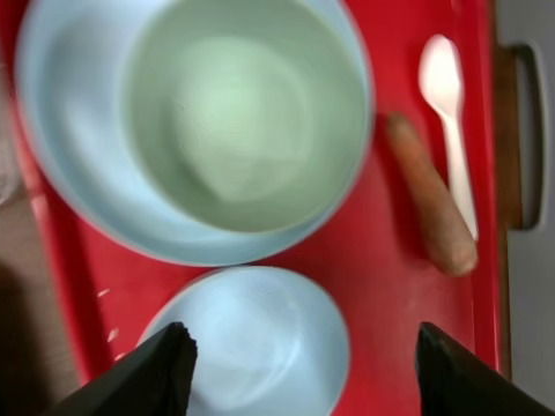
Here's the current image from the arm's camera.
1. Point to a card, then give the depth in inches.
No card in view
2. At which pixel can you see a small bowl, and how far away, in inches?
(252,340), 9.7 inches
3. i need the depth for pixel (24,355)
Approx. 8.5 inches
